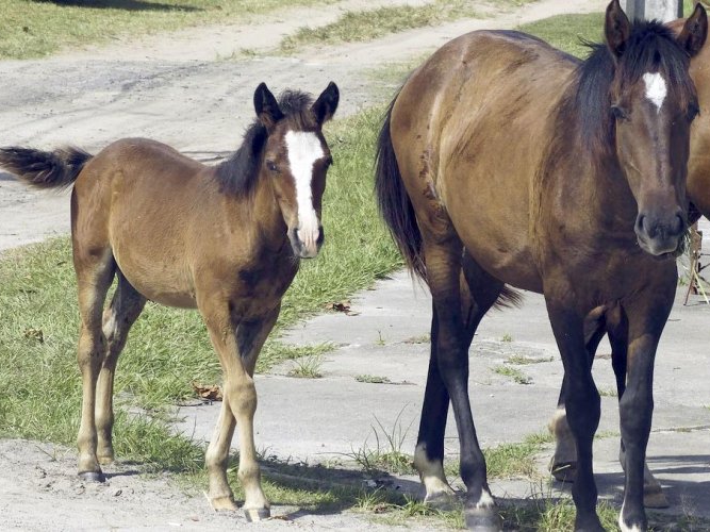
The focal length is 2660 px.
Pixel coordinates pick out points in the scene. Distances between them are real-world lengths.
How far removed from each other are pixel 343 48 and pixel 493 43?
35655 millimetres

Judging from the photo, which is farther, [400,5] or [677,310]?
[400,5]

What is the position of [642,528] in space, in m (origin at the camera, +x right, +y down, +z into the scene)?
(1.10, 1.00, 10.15)

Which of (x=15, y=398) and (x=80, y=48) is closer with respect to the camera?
(x=15, y=398)

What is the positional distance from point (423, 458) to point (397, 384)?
3.48 metres

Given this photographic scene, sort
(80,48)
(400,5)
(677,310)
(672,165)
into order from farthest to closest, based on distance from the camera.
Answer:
(400,5) → (80,48) → (677,310) → (672,165)

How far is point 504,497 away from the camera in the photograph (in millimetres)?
11777

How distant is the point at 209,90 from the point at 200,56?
722 centimetres

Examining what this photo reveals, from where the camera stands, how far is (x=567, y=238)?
1000 cm

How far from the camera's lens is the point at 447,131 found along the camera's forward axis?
12151 mm

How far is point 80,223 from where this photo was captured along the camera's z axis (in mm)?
12923

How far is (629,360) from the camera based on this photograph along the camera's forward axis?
33.8 ft

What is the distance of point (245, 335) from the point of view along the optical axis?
38.5ft

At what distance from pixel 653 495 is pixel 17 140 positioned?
66.5ft

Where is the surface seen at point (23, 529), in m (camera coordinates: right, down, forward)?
(-1.20, 0.95, 9.60)

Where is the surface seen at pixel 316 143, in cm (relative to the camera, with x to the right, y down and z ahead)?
(-16, -50, 1091)

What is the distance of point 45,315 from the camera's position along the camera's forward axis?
17.0 m

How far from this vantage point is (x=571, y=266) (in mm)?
10044

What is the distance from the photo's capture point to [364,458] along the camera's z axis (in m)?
12.5

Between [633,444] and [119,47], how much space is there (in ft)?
121

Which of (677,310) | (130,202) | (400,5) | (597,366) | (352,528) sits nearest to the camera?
(352,528)

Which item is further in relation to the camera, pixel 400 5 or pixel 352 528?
pixel 400 5

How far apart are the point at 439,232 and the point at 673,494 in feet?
5.42
